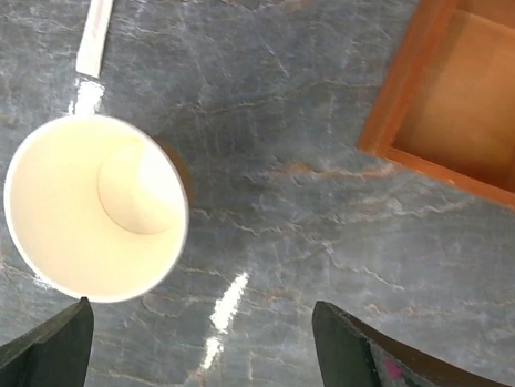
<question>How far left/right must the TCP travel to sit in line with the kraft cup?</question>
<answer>7.1 centimetres left</answer>
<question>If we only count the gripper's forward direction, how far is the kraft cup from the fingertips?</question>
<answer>about 13.4 centimetres</answer>
